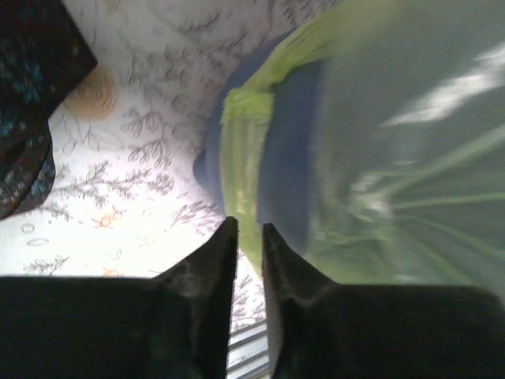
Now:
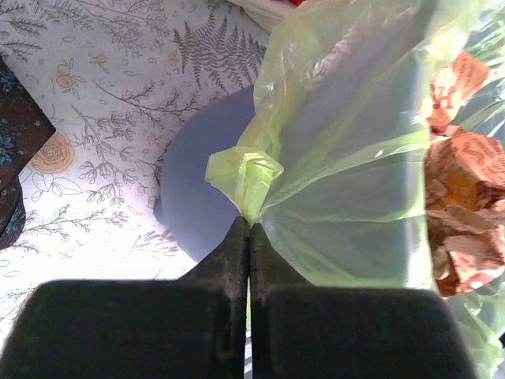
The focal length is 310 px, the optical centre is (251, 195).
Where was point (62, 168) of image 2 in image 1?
[102, 115]
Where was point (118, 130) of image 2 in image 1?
[172, 71]
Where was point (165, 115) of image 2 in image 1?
[228, 58]
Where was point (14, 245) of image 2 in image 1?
[40, 207]
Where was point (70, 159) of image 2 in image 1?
[112, 104]
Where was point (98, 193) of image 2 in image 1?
[142, 151]
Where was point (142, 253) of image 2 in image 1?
[185, 226]
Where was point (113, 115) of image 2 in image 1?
[167, 50]
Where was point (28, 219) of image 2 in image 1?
[57, 176]
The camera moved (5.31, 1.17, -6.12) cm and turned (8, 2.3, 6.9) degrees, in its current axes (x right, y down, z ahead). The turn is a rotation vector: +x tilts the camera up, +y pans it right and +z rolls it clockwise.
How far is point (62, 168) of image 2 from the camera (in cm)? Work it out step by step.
In image 1: (102, 115)
Lens distortion: small
Without the rotation = (102, 115) rotated by (-8, -2.3, -6.9) degrees = (84, 178)
Disparity in x = 84 - 62 = 22 px
Pixels from centre = 84 - 251 = -167 px
Depth = (focal length × move right - pixels from centre × move ahead) / disparity = (310 × 5.31 - (-167) × (-6.12)) / 22 = (1646.1 - 1022.04) / 22 = 624.06 / 22 = 28.4 cm
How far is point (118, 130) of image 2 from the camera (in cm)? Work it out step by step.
In image 1: (172, 71)
Lens distortion: small
Without the rotation = (172, 71) rotated by (-8, -2.3, -6.9) degrees = (151, 128)
Disparity in x = 151 - 118 = 33 px
Pixels from centre = 151 - 251 = -100 px
Depth = (focal length × move right - pixels from centre × move ahead) / disparity = (310 × 5.31 - (-100) × (-6.12)) / 33 = (1646.1 - 612) / 33 = 1034.1 / 33 = 31.3 cm
